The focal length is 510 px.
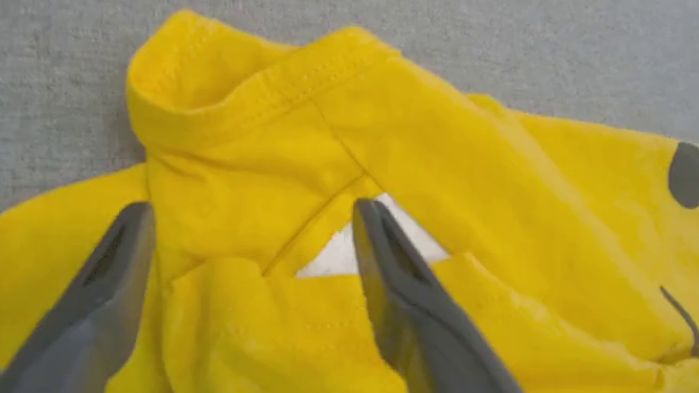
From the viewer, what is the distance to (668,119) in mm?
278

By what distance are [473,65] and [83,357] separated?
17.5cm

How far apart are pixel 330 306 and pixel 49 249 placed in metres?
0.069

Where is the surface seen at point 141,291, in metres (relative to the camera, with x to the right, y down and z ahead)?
(-0.038, 0.017, 0.088)

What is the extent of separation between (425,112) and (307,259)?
5.4cm

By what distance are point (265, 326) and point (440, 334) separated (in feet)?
0.169

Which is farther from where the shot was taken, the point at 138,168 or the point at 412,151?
the point at 412,151

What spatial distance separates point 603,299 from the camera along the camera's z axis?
0.179 metres

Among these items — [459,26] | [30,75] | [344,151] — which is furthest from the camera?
[459,26]

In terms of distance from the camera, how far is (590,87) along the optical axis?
246 mm

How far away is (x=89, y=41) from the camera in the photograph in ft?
0.400

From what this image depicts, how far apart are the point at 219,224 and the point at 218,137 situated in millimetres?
22

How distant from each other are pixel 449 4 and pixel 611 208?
99mm

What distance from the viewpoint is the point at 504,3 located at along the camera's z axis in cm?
22.7

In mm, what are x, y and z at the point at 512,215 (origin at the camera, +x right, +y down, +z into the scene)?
(47, 5, 165)

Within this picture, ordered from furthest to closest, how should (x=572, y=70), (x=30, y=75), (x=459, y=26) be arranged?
(x=572, y=70) > (x=459, y=26) > (x=30, y=75)

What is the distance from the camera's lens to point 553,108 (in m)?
0.224

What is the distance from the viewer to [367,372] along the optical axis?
0.123 metres

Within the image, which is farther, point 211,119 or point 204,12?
point 204,12

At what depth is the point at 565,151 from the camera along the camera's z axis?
209 millimetres

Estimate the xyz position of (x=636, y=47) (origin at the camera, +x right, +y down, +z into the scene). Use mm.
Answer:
(139, -74, 282)

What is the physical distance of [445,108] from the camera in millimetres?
152
